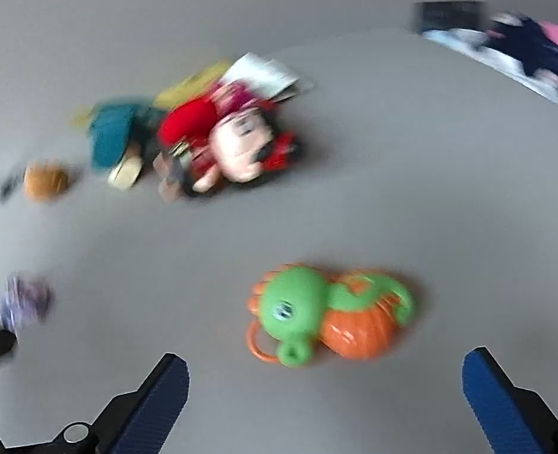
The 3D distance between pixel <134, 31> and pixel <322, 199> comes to 29.8 cm.
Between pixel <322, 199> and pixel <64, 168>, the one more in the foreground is pixel <322, 199>.
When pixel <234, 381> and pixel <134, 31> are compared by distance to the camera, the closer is pixel <234, 381>.
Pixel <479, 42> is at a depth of 50.9 cm.
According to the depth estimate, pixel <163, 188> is 24.1 cm from the camera.
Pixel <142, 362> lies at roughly 17.9 cm from the camera.
